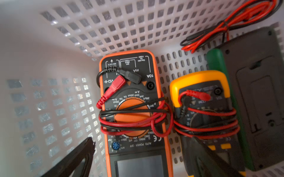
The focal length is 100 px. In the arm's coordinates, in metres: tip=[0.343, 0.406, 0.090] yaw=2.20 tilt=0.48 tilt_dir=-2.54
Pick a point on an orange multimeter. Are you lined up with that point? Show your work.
Orange multimeter: pixel (130, 103)
Where the gripper would land: (140, 133)
Gap right in the picture: about -0.012 m
Gap up in the picture: about 0.032 m
Picture right, in the arm's axes = (cos(yaw), sin(yaw)) = (cos(2.20), sin(2.20)) = (-0.589, 0.808)
Picture up, in the arm's axes = (-sin(yaw), cos(yaw)) = (-0.808, -0.589)
Move = gap right * picture right + gap up * picture up = -0.012 * (-0.589, 0.808) + 0.032 * (-0.808, -0.589) = (-0.019, -0.029) m
Goal = tip + move = (0.343, 0.406) + (-0.019, -0.029) = (0.324, 0.377) m
Distance to move = sqrt((-0.019)^2 + (-0.029)^2) = 0.035 m
Lined up (within 0.02 m)? 0.035 >= 0.02, so no
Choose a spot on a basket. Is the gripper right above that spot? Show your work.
Basket: pixel (107, 23)
Where the gripper would land: (140, 133)
Gap right in the picture: about -0.034 m
Gap up in the picture: about 0.109 m
Picture right, in the arm's axes = (cos(yaw), sin(yaw)) = (cos(2.20), sin(2.20)) = (-0.589, 0.808)
Picture up, in the arm's axes = (-sin(yaw), cos(yaw)) = (-0.808, -0.589)
Move = gap right * picture right + gap up * picture up = -0.034 * (-0.589, 0.808) + 0.109 * (-0.808, -0.589) = (-0.068, -0.092) m
Goal = tip + move = (0.343, 0.406) + (-0.068, -0.092) = (0.275, 0.314) m
Distance to move = sqrt((-0.068)^2 + (-0.092)^2) = 0.114 m
Lined up (within 0.02 m)? 0.114 >= 0.02, so no
